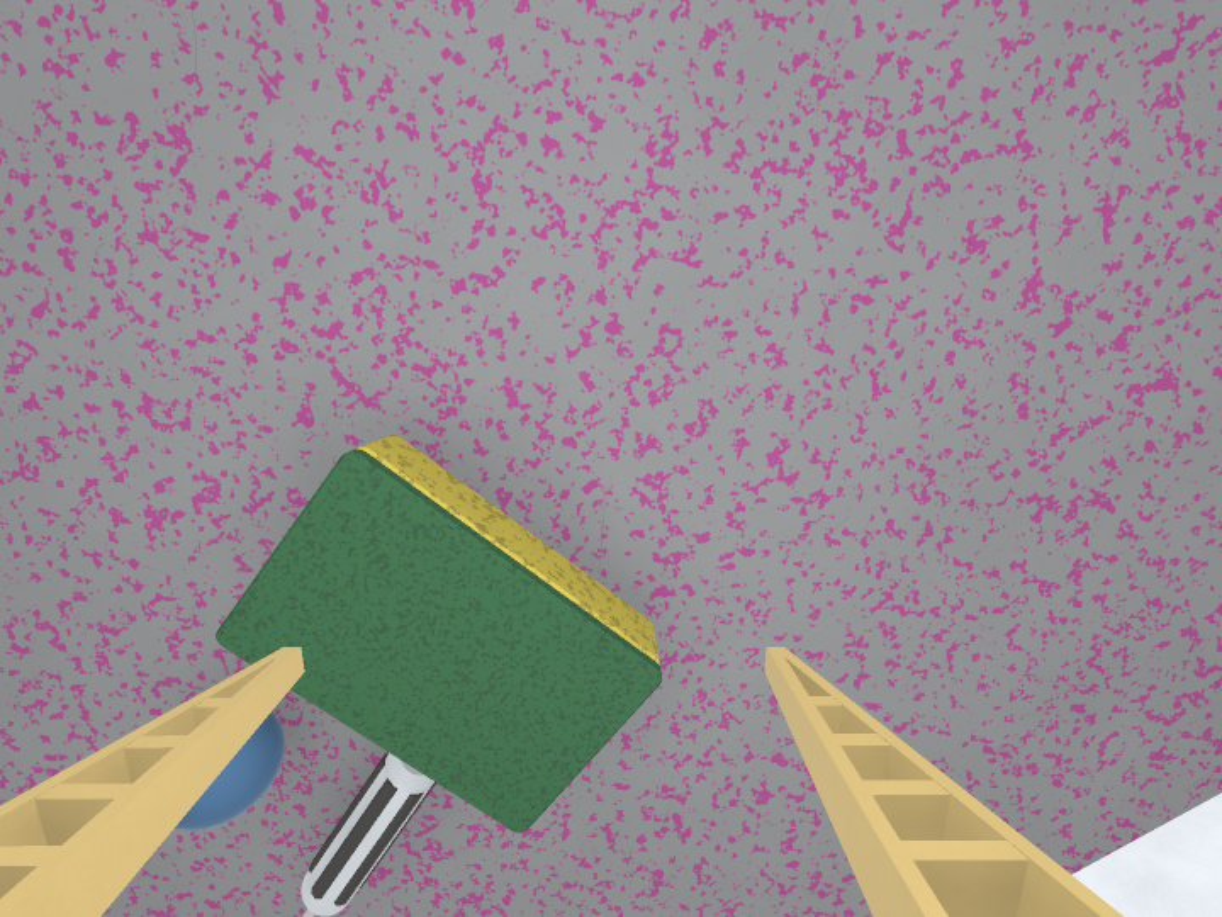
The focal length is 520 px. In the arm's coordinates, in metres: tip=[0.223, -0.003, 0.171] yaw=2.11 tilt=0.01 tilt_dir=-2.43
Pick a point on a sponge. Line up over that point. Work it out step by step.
Sponge: pixel (447, 632)
Where the gripper would land: (567, 516)
Offset right in the picture ~ -0.034 m
Offset up in the picture ~ -0.025 m
Picture right, in the arm's axes = (cos(yaw), sin(yaw)) = (cos(2.11), sin(2.11)) = (-0.513, 0.858)
Picture up, in the arm's axes = (-sin(yaw), cos(yaw)) = (-0.858, -0.513)
Move = offset right * picture right + offset up * picture up = -0.034 * (-0.513, 0.858) + (-0.025) * (-0.858, -0.513) = (0.039, -0.016) m
Goal = tip + move = (0.223, -0.003) + (0.039, -0.016) = (0.262, -0.019) m
Distance to move = sqrt(0.039**2 + (-0.016)**2) = 0.042 m
Lined up already (within 0.02 m)? 0.042 >= 0.02, so no
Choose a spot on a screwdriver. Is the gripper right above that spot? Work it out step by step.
Screwdriver: pixel (364, 836)
Where the gripper would land: (567, 516)
Offset right in the picture ~ -0.072 m
Offset up in the picture ~ -0.110 m
Picture right, in the arm's axes = (cos(yaw), sin(yaw)) = (cos(2.11), sin(2.11)) = (-0.513, 0.858)
Picture up, in the arm's axes = (-sin(yaw), cos(yaw)) = (-0.858, -0.513)
Move = offset right * picture right + offset up * picture up = -0.072 * (-0.513, 0.858) + (-0.110) * (-0.858, -0.513) = (0.131, -0.005) m
Goal = tip + move = (0.223, -0.003) + (0.131, -0.005) = (0.354, -0.008) m
Distance to move = sqrt(0.131**2 + (-0.005)**2) = 0.131 m
Lined up (within 0.02 m)? 0.131 >= 0.02, so no
